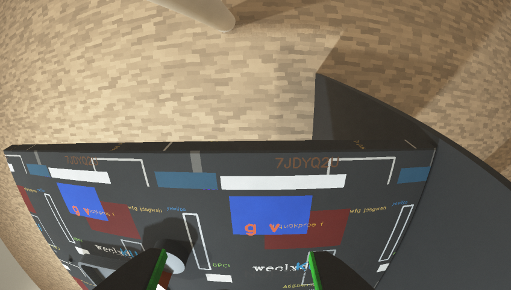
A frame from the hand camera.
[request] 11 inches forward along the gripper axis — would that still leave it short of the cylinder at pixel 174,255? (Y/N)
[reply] N
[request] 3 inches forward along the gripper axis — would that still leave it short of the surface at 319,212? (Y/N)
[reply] Y
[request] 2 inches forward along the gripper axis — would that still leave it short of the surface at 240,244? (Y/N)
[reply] Y
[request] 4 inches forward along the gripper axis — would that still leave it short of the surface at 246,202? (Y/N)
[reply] Y
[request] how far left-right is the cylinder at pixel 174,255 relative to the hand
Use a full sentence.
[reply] The left/right gap between the gripper fingers and the cylinder at pixel 174,255 measures 9.8 centimeters to the left.
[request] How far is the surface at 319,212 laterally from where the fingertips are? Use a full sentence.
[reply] To line the gripper up with the surface at 319,212, it needs to move 8.7 centimeters to the right.
